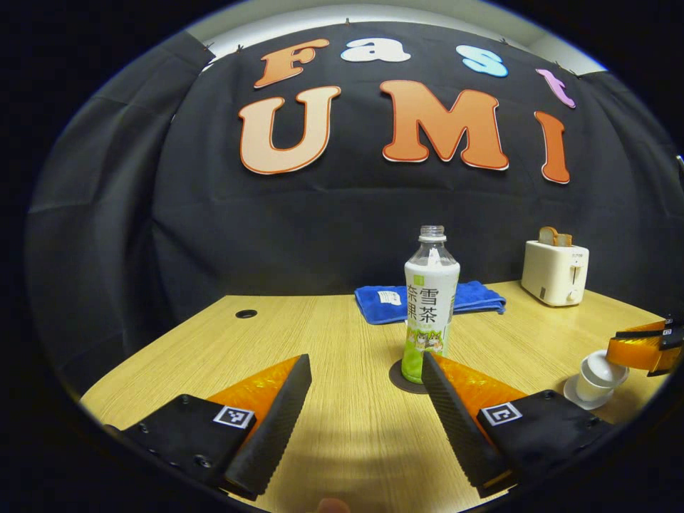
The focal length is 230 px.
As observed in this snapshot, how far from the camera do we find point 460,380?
0.093 m

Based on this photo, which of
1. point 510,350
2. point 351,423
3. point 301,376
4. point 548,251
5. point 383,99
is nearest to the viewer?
point 301,376

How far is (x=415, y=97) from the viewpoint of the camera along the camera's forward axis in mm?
440

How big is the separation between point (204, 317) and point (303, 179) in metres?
0.436

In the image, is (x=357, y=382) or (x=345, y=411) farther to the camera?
(x=357, y=382)

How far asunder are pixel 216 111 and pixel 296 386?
2.620 feet

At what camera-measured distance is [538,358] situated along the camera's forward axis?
196mm

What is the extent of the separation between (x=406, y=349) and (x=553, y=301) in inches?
16.43

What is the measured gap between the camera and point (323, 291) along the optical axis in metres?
0.578

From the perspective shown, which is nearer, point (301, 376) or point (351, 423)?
point (301, 376)

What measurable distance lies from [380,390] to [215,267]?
540mm

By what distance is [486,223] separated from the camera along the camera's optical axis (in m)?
0.511

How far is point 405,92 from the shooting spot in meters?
0.439

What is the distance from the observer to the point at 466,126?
44.5 centimetres

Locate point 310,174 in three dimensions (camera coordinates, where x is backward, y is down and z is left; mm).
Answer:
(-507, -219, 78)

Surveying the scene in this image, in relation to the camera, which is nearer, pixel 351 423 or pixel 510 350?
pixel 351 423

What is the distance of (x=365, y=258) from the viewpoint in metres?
0.551

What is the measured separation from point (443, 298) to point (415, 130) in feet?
1.604

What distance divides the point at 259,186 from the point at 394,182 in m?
0.329

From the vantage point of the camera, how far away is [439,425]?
14.2 cm

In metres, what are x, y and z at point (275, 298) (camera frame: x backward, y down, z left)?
(-0.575, 0.124, 0.177)

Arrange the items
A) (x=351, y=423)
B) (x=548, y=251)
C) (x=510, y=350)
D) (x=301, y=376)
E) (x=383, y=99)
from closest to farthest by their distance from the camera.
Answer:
(x=301, y=376), (x=351, y=423), (x=510, y=350), (x=548, y=251), (x=383, y=99)

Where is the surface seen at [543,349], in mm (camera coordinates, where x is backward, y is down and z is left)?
(-211, 160, -298)
